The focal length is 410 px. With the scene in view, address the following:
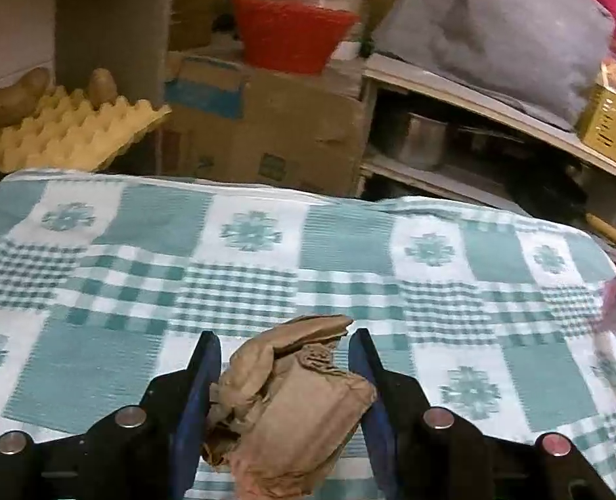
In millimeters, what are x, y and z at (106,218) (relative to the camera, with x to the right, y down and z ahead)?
(-165, -26, 304)

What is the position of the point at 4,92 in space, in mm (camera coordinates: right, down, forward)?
(-468, -246, 464)

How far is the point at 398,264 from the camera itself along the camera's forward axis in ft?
1.098

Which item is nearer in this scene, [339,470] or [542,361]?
[339,470]

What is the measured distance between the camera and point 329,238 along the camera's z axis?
0.338 metres

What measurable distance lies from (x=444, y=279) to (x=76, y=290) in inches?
11.21

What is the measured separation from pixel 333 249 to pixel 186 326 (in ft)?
0.456

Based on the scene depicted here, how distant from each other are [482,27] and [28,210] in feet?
2.663

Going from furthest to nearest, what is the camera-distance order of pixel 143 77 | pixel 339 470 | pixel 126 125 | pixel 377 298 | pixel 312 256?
pixel 143 77 → pixel 126 125 → pixel 312 256 → pixel 377 298 → pixel 339 470

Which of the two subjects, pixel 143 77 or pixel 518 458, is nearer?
pixel 518 458

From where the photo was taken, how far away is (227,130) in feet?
2.185

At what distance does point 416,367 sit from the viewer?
25.0 centimetres

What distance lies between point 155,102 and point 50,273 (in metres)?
0.489

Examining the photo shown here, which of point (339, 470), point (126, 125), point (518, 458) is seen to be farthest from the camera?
point (126, 125)

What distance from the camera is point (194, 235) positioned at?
312 millimetres

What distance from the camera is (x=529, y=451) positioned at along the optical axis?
0.068 m

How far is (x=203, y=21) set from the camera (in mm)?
730

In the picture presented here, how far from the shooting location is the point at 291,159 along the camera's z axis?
65.9 centimetres

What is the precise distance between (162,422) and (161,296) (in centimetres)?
19.6

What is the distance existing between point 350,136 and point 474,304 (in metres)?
0.377

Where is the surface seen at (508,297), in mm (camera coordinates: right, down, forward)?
(179, 43, 329)

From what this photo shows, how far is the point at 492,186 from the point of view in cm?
86.3

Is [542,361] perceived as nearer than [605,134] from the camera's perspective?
Yes
